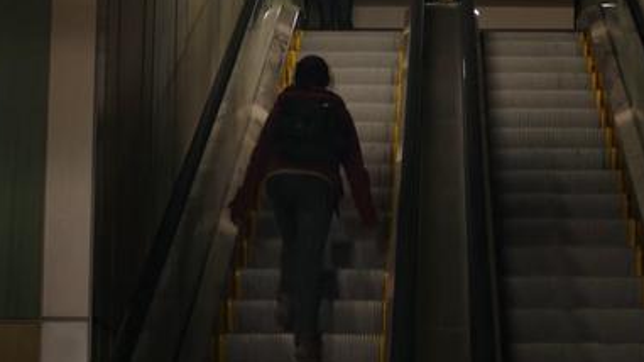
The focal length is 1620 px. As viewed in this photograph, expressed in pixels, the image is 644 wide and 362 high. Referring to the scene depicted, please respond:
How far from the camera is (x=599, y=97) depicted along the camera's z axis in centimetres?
1099

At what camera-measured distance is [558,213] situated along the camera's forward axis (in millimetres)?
9048

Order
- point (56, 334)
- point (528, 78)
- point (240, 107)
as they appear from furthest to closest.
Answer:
point (528, 78), point (240, 107), point (56, 334)

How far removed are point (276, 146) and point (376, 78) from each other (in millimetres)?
3765

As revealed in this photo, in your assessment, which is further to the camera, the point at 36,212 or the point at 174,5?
the point at 174,5

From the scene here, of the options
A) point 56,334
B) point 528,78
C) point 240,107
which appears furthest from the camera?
point 528,78

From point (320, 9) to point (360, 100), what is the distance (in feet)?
13.4

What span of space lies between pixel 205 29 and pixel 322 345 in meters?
3.75

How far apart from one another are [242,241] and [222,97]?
69 centimetres

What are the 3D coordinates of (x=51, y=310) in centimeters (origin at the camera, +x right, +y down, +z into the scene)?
(-113, 54, 692)

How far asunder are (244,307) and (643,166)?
253 cm

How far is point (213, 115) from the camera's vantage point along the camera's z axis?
24.7 ft

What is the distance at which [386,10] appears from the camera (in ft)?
57.9

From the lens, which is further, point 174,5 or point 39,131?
point 174,5

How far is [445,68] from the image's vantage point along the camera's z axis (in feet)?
32.3

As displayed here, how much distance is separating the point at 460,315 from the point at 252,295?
1701 millimetres

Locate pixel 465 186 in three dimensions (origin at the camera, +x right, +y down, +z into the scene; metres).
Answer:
(0.63, 0.03, 7.09)

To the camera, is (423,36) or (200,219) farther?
(423,36)

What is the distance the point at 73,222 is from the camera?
699cm

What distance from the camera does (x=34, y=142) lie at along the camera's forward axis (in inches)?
282

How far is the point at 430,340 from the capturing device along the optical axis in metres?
6.11

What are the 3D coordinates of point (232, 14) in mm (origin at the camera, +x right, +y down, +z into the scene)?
(-665, -1243, 12254)

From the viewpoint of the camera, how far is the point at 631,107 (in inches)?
375
